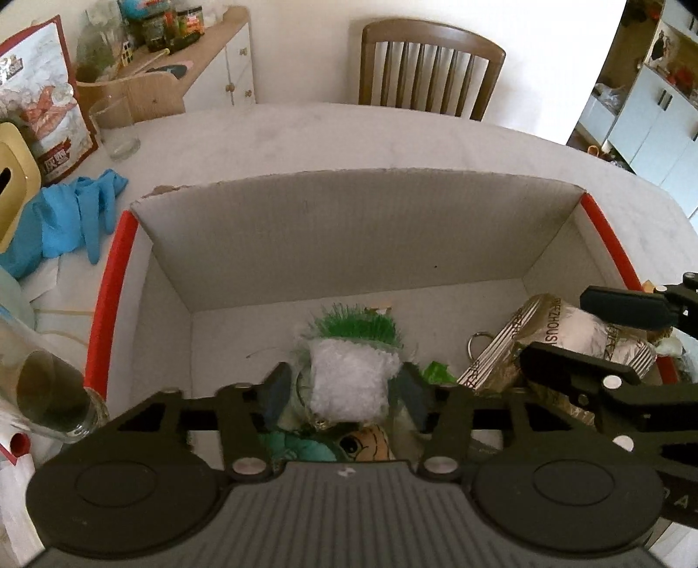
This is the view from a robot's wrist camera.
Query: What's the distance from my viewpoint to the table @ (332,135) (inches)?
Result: 11.8 inches
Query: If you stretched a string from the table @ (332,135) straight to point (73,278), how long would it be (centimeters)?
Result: 27.4 centimeters
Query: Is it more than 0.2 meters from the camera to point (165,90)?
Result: yep
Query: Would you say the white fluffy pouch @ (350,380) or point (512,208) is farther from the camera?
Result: point (512,208)
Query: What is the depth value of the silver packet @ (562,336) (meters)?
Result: 0.147 meters
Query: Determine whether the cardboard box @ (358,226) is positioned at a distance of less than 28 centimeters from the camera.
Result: yep
